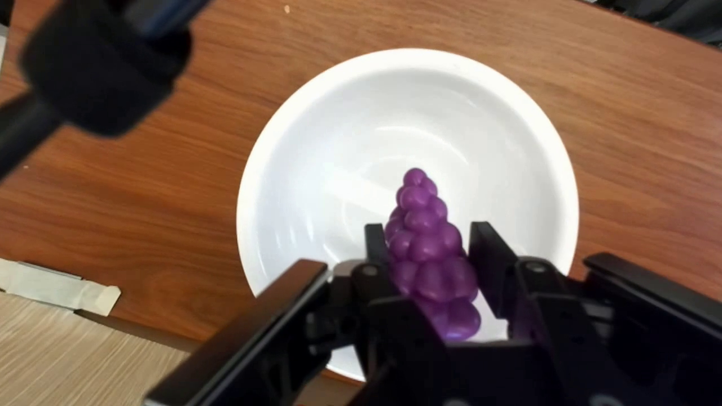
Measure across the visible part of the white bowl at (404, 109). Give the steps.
Actual size ≈ 19.4 cm
Opposite edges: (242, 178), (567, 155)
Size in pixels = √((567 - 242)² + (178 - 155)²) = 326 px
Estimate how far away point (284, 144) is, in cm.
24.9
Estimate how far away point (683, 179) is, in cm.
32.6
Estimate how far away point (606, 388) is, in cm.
7.1
